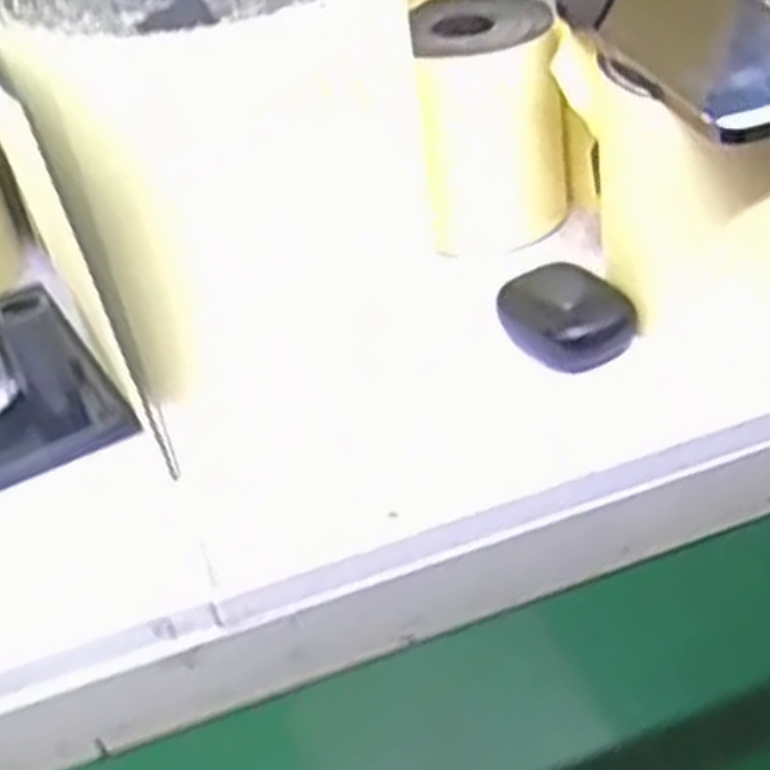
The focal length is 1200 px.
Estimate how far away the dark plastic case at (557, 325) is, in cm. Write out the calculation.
Endpoints: (496, 314), (638, 314)
Actual span ≈ 6.1 cm
Span in the image = 638 - 496 = 142 px
Distance from the camera = focal length * actual span / span in the image = 1200 * 6.1 / 142 = 51.5 cm
